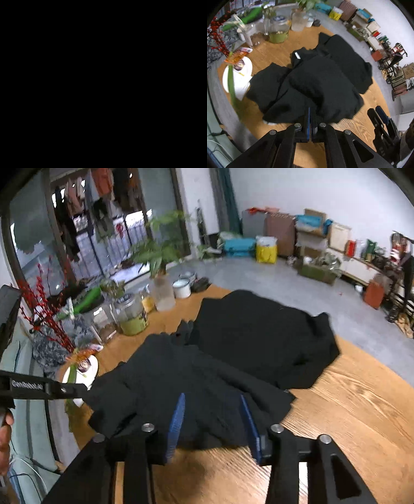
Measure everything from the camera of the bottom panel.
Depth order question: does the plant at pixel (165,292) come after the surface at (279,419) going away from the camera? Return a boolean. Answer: True
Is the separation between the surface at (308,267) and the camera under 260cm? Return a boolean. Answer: True
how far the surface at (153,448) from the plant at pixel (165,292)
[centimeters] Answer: Close to 54.9cm.
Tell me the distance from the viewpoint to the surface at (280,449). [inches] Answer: Roughly 2.2in from the viewpoint.
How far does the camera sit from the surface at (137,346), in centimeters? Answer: Estimated at 45.9cm.
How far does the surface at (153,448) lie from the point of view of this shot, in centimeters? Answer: Its depth is about 6.5cm.
